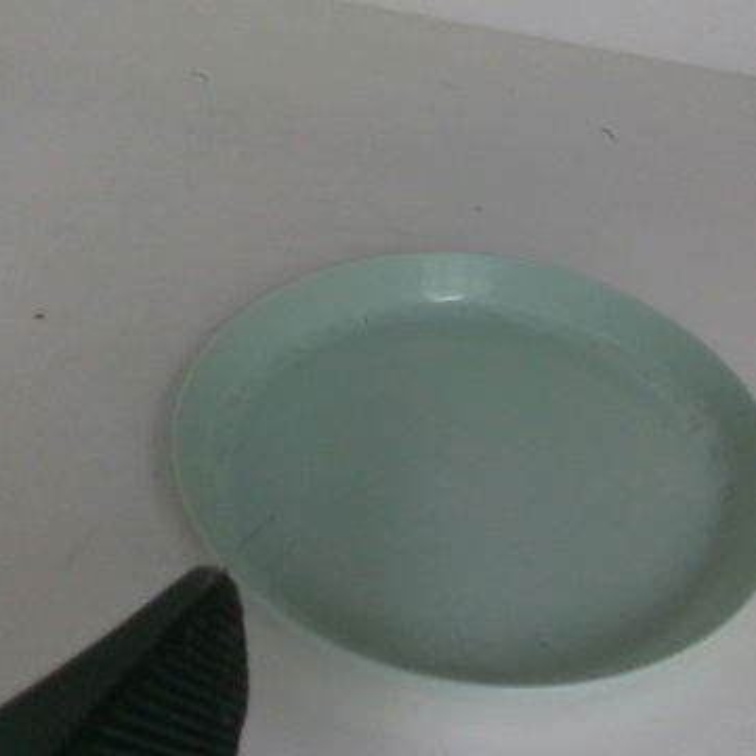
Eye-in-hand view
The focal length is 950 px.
<question>What's the straight-line gap from fingertip to the mint green bowl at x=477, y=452?</question>
<answer>Approximately 19.8 centimeters</answer>
